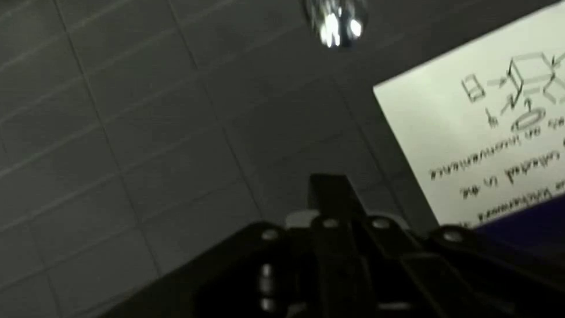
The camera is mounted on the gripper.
The distance from the camera to the spot at [499, 4] is 12.7in.
The camera is separated from the spot at [181, 155] by 13.8in.
Comparing the spot at [522, 163] with the spot at [86, 43], the nearer to the camera is the spot at [522, 163].
In camera coordinates, the spot at [457, 191] has a depth of 12.3in.
In camera coordinates, the spot at [385, 163] has a depth of 12.7in.
The spot at [338, 258] sits 4.0in from the camera.
Straight-line distance, the spot at [86, 43] to the spot at [457, 191]: 13.2in.
